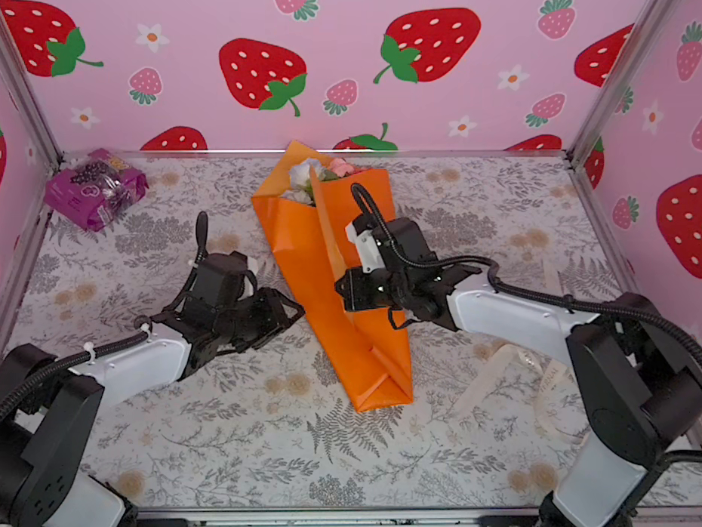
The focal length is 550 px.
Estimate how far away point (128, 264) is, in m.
1.057
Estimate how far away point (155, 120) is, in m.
1.190
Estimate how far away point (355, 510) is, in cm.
80.1
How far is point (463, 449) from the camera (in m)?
0.842
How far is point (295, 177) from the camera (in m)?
1.100
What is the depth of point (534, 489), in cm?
80.5
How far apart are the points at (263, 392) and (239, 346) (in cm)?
11.4
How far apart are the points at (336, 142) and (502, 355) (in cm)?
57.4
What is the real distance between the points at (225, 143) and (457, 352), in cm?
66.8
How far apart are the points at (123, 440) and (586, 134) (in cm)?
111.7
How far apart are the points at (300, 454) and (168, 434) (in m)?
0.206
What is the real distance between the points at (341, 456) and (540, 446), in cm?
30.5
